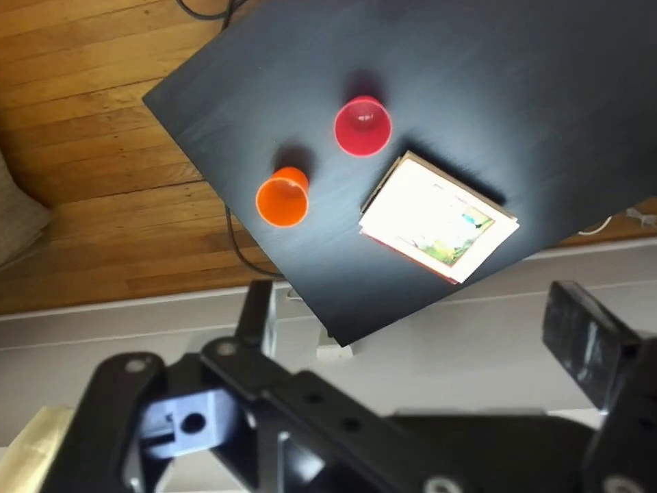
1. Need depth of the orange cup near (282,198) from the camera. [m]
about 0.774 m
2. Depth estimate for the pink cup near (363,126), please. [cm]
about 73.4 cm
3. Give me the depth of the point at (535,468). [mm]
about 84 mm
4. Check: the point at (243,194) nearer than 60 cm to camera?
nope
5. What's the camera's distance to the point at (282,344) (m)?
about 1.163 m
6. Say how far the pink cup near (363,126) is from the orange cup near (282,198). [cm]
about 16.3 cm
